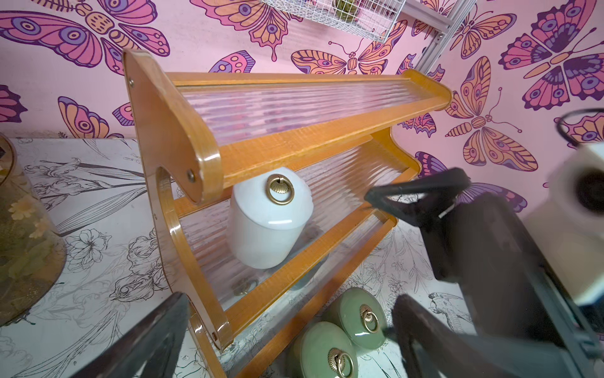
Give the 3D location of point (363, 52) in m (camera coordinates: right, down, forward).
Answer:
(0.214, -0.373, 0.634)

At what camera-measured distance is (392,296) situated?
431mm

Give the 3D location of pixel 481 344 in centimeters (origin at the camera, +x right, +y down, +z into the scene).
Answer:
(8.0, 6.3, 8.9)

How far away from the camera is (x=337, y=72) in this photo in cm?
64.1

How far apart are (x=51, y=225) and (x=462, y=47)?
40.60 inches

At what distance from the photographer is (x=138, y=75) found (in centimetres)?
11.9

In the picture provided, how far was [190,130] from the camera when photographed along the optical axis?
92mm

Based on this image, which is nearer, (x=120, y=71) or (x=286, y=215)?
(x=286, y=215)

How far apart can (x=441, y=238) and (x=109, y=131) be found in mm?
635

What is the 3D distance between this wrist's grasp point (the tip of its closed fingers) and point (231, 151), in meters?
0.078

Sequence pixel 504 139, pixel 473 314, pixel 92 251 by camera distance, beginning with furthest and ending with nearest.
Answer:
pixel 504 139, pixel 92 251, pixel 473 314

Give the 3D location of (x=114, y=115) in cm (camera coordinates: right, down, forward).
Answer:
(-38.5, -14.2, 45.9)

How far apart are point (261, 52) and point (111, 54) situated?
0.969 feet

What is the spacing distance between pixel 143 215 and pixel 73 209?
3.96 inches

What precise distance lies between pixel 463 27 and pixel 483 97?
217 millimetres

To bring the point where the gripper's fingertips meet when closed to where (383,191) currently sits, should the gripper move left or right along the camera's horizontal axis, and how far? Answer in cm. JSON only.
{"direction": "right", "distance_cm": 7.8}

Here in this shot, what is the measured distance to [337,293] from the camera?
0.400 meters

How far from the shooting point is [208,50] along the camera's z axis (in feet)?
1.501

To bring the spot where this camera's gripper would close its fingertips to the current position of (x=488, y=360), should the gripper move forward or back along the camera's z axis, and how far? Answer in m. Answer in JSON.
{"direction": "back", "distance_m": 0.033}

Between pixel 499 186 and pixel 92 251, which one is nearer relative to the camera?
pixel 92 251

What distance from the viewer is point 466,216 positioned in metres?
0.182

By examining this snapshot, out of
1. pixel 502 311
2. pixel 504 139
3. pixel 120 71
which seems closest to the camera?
pixel 502 311

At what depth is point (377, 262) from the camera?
1.562ft

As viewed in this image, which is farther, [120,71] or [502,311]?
[120,71]

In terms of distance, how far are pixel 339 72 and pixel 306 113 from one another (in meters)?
0.553

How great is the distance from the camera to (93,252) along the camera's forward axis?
12.60 inches

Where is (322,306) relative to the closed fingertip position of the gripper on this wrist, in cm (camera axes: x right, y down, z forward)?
(5.3, 15.2, 28.1)
